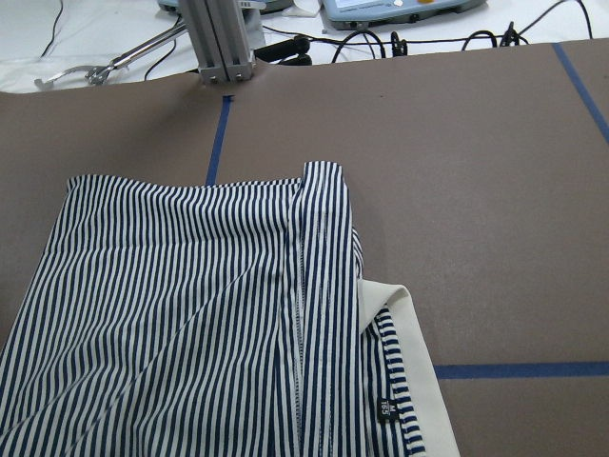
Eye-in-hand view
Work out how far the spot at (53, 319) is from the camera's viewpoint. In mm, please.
Looks like 369 millimeters.
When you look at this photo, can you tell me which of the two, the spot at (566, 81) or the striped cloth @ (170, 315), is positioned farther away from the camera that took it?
The spot at (566, 81), by depth.
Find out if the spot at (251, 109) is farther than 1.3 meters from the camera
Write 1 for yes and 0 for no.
0
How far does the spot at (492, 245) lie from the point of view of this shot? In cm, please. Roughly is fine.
The camera is 37 centimeters from the spot at (492, 245).
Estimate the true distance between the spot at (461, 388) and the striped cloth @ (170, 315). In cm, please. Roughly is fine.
Straight line: 23 centimeters.
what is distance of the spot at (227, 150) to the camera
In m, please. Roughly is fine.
0.48 meters or so.
